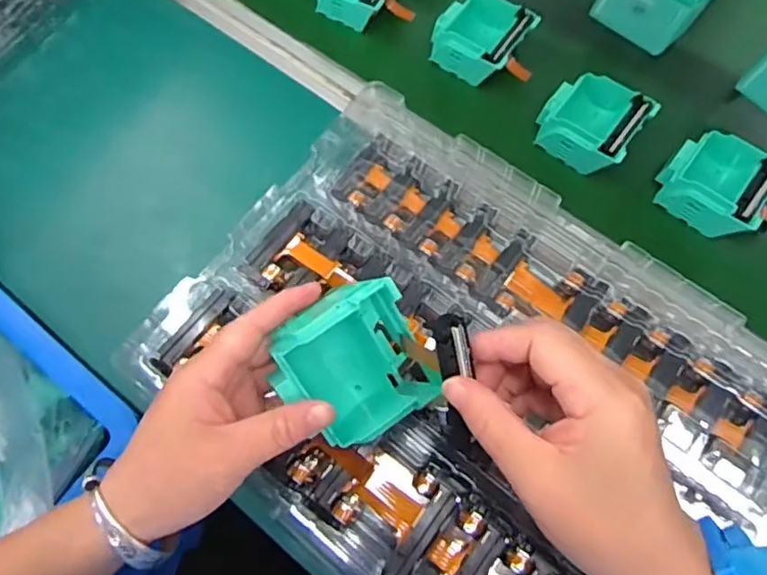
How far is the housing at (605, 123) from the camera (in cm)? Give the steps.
Edges: (617, 82), (565, 164)
Real size ≈ 8.7 cm
Size in the image = √((617 - 565)² + (164 - 82)²) = 97 px
Focal length ≈ 610 px
Distance from the camera = focal length · real size / size in the image = 610 · 8.7 / 97 = 54.7 cm
